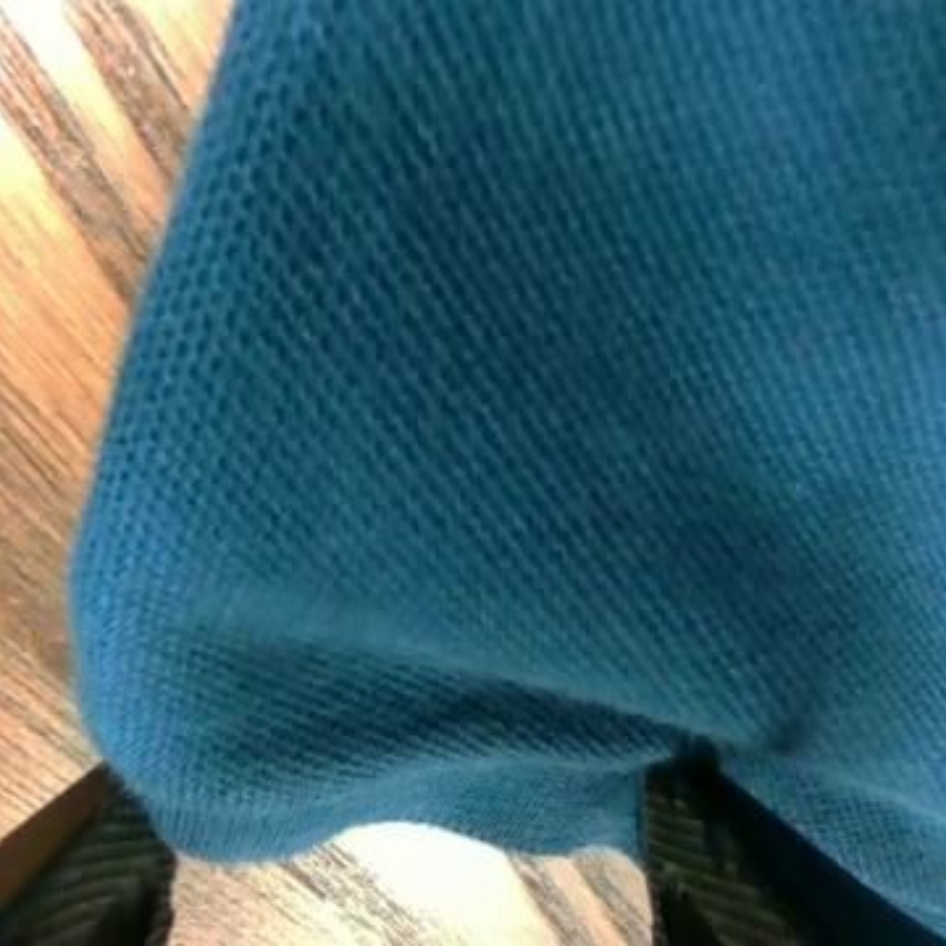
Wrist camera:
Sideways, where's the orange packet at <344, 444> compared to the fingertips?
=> I don't see any orange packet in this image.
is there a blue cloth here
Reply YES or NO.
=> YES
